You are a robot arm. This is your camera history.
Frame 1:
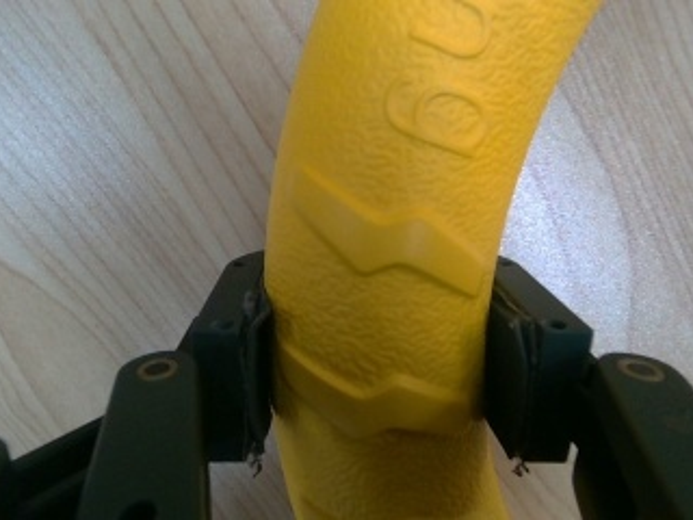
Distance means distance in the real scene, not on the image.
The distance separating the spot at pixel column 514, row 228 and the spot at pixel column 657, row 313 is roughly 3.9 cm.
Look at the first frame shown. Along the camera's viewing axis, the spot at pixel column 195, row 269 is 11.1 cm out.
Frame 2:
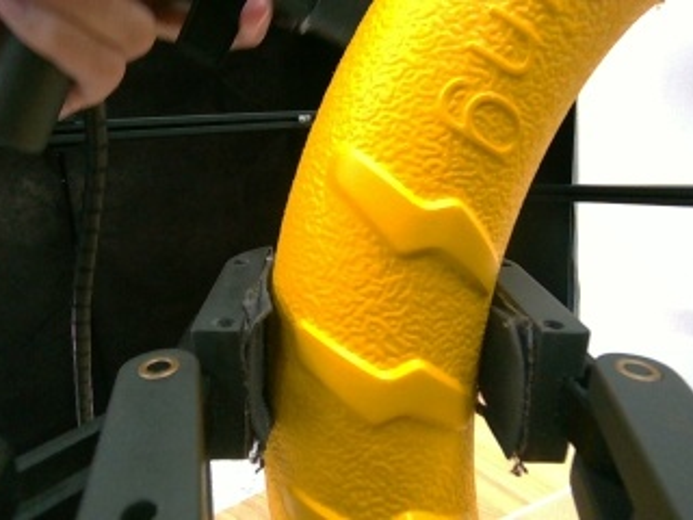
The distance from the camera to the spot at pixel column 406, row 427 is 7.4 cm.
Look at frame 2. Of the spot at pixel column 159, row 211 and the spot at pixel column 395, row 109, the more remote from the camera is the spot at pixel column 159, row 211.
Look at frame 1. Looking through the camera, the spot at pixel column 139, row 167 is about 10.7 cm away.
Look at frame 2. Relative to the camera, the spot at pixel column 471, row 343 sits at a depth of 7.6 cm.
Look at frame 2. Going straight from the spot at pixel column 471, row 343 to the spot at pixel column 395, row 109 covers 3.8 cm.
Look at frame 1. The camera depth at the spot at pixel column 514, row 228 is 10.8 cm.
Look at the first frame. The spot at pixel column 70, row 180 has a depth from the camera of 10.8 cm.
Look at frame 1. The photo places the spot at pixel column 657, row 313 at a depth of 11.0 cm.
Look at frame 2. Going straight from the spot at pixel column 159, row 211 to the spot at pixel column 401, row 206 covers 106.3 cm.
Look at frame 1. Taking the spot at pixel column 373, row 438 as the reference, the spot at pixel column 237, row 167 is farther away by 3.5 cm.
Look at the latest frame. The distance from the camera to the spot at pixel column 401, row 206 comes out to 6.7 cm.
